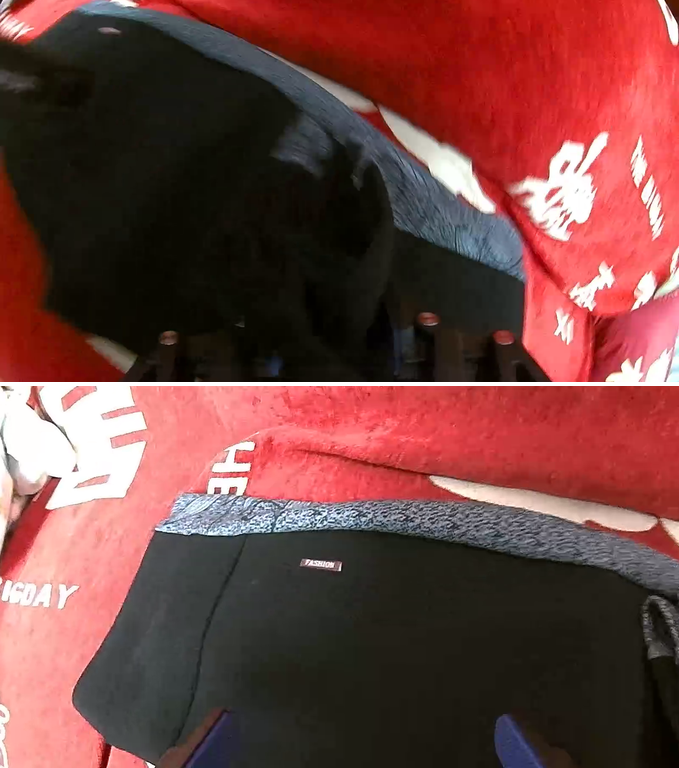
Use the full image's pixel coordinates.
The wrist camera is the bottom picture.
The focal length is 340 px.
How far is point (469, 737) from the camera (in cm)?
14.3
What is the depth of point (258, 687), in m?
0.160
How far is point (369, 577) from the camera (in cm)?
17.0
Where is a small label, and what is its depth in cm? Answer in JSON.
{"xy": [322, 565], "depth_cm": 17.5}
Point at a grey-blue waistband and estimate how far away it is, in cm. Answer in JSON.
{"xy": [416, 520], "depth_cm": 17.1}
